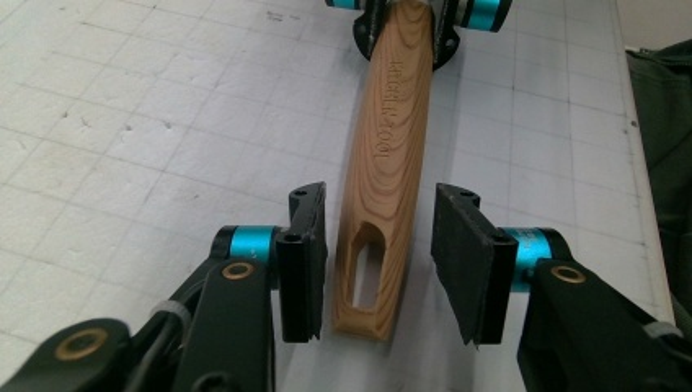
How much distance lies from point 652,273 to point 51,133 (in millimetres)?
214

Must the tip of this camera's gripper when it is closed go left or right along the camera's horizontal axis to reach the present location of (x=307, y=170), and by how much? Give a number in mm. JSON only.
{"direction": "left", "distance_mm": 24}

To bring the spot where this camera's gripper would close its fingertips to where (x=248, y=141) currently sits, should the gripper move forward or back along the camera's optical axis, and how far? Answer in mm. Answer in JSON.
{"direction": "forward", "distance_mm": 18}

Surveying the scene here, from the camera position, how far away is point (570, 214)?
123 millimetres

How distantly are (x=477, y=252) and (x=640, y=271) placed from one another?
0.082m

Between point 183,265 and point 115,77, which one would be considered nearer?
point 183,265

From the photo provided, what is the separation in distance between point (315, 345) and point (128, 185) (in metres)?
0.083

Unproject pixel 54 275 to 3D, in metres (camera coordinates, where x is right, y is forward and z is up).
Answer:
(-0.087, 0.105, -0.024)

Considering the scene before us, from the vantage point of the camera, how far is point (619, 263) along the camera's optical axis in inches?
4.53

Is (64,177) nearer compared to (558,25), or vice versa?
(64,177)

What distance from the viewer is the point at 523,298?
9.5 cm

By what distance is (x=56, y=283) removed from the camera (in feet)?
0.340

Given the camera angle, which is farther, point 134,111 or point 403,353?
point 134,111

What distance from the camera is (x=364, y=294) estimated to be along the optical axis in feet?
0.338

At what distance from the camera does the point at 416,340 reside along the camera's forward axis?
0.332ft

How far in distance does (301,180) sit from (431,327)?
6.3cm

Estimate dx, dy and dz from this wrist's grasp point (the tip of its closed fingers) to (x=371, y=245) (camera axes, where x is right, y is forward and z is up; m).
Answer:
(-0.004, -0.020, -0.007)

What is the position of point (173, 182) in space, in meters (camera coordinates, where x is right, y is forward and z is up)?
(-0.059, 0.121, 0.004)

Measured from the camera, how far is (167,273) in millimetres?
107

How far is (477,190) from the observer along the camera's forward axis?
125 mm

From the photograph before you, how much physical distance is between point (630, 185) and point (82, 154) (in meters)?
0.200

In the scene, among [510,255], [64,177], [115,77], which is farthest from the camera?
[115,77]

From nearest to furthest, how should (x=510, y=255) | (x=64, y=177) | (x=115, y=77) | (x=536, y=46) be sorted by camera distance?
(x=510, y=255) → (x=64, y=177) → (x=115, y=77) → (x=536, y=46)

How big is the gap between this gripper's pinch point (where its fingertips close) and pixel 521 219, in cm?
5.1

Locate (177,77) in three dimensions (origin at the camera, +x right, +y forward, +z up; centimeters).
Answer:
(-6.9, 14.4, 4.8)

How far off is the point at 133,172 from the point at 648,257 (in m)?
0.178

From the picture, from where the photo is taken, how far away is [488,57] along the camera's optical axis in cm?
15.8
